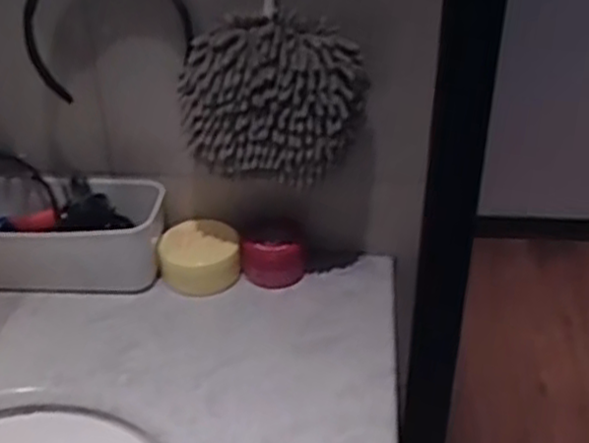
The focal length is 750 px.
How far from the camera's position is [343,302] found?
76.6cm

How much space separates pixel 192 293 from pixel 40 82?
26.5 cm

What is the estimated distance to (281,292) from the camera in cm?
78.0

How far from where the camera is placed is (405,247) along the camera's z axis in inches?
33.56

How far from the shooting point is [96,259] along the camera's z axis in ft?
2.510

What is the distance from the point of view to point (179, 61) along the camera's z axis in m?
0.714

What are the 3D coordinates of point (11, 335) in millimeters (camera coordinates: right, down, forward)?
(-277, 111, 732)

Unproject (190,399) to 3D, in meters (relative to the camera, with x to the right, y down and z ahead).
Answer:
(-0.092, 0.158, 0.667)

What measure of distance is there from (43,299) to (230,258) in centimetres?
19.6

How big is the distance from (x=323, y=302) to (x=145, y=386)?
0.195 meters

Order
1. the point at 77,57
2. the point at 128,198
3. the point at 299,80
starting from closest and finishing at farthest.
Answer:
the point at 299,80, the point at 77,57, the point at 128,198

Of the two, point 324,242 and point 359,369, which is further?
point 324,242

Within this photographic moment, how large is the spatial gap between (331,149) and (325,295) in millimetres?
161

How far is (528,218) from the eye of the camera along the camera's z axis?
2175 mm

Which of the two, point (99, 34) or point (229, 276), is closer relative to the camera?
point (99, 34)

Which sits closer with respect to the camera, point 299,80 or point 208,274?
point 299,80

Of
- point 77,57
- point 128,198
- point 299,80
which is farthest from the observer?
point 128,198

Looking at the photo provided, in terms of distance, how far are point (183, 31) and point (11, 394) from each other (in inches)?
14.52

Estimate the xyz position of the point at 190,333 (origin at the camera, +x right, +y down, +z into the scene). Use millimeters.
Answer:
(-101, 108, 727)

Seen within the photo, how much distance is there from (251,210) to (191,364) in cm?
18.2

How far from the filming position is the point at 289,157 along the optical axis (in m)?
0.693

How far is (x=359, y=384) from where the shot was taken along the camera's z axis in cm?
68.1

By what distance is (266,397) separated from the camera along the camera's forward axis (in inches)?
26.45
